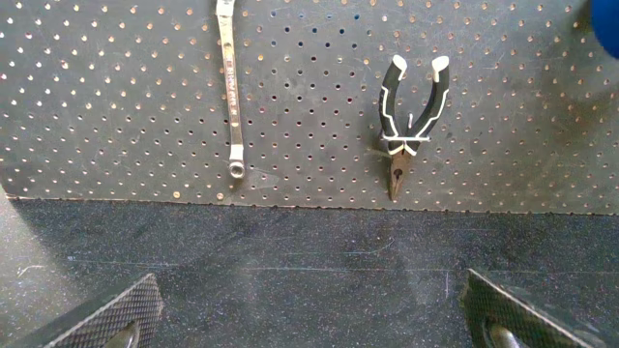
### Could you work out how far sideways the hand needs to shift to line up with the dark perforated pegboard located at (114, 130)? No need to be exact. Spell it out.
left twenty-two centimetres

### Test item: indicate whether the slim silver wrench located at (237, 154) is located left or right of the gripper.
left

### My fingers vs the pliers located at (404, 140): how far apart, left to right? No need to be exact. Spell it out.
right eight centimetres

### How far must you still advance to be level with the pliers located at (404, 140)? No need to be exact. Spell it out.
twenty-two centimetres

